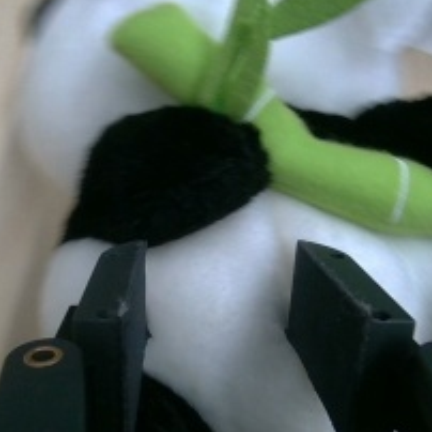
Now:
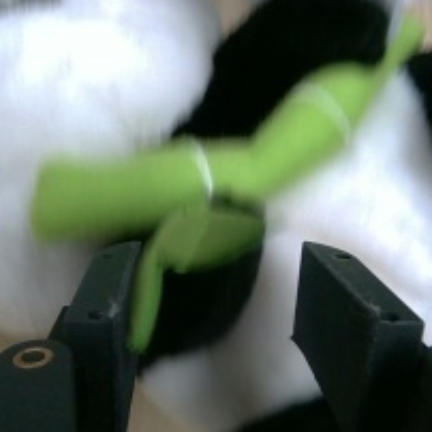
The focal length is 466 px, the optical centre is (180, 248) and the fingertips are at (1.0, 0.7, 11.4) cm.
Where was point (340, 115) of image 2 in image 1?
[402, 198]
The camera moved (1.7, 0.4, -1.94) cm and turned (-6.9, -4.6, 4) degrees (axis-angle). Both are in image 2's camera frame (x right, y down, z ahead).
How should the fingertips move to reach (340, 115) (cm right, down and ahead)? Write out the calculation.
Same point in image 1: (402, 198)
Lens distortion: small
Without the rotation = (402, 198) rotated by (6.9, 4.6, -4) degrees = (449, 119)
Disparity in x = 449 - 340 = 109 px
Pixels from centre = 449 - 180 = 269 px
Depth = (focal length * move right - pixels from centre * move ahead) / disparity = (466 * 1.7 - 269 * (-1.94)) / 109 = (792.2 - (-521.86)) / 109 = 1314.06 / 109 = 12.1 cm
Right of the camera = (x - centre x) * depth / focal length = (340 - 180) * 12.1 / 466 = 4.2 cm
Down from the camera = (y - centre y) * depth / focal length = (115 - 248) * 12.1 / 466 = -3.5 cm
Offset = (right, down, depth) - fingertips = (4.2, -3.5, 12.1) - (1.0, 0.7, 11.4) = (3.2, -4.2, 0.7) cm
Would the fingertips close on that exact spot? no
